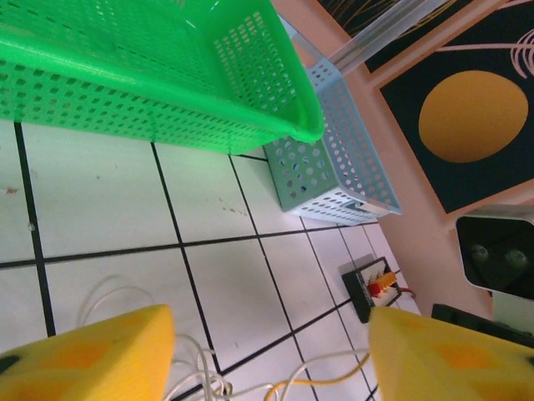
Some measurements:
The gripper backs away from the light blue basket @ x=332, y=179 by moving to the left.
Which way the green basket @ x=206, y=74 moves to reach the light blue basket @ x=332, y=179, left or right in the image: right.
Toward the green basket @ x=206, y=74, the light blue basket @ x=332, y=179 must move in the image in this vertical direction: up.
